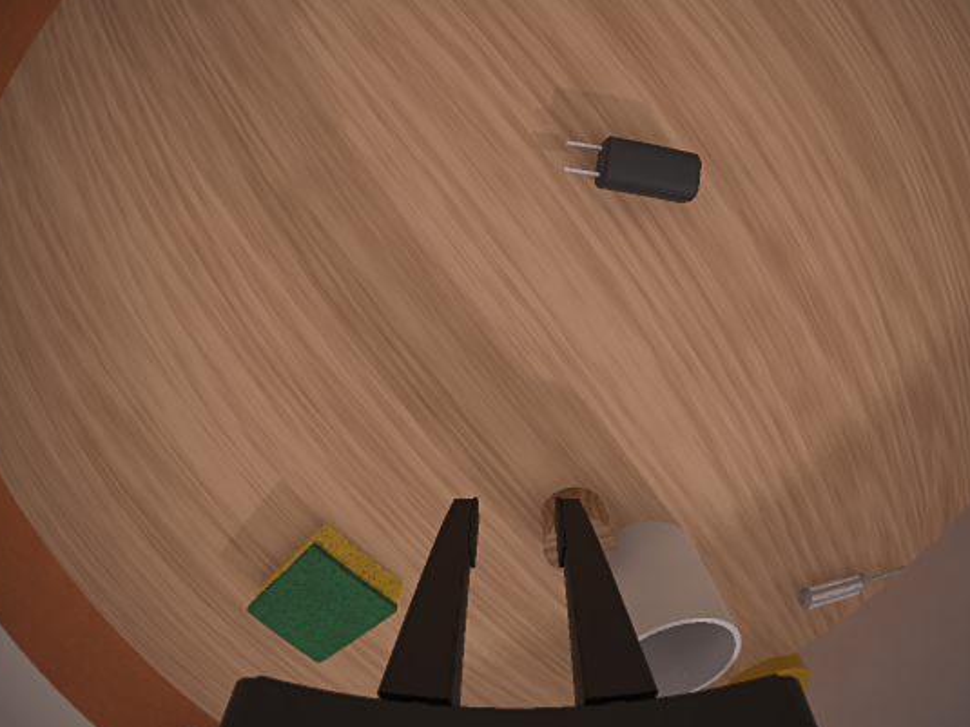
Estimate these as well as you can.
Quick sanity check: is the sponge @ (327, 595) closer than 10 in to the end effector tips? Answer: yes
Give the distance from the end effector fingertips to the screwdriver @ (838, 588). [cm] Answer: 31.1 cm
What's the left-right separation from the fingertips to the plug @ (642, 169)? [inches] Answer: right: 2.2 in
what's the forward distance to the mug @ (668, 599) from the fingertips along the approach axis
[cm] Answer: 2.7 cm
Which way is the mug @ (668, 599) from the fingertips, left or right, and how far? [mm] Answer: right: 72 mm
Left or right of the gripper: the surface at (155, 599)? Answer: left
